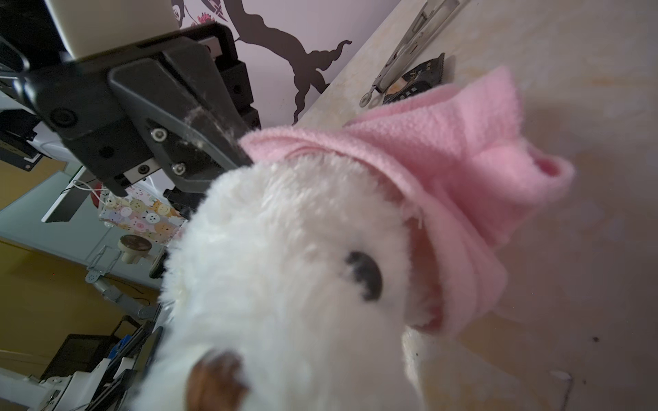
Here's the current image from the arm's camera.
Prompt: Does the spot at (x=104, y=140) lie farther from the camera than the spot at (x=243, y=70)? Return a boolean.
Response: False

Prompt: Could you estimate how far the spot at (x=331, y=151) is from the camera? Measure in millimetres. Digits only.
Response: 75

Prompt: Measured from the camera, is the spot at (x=217, y=48) farther than the spot at (x=105, y=129)? Return a boolean.
Response: True

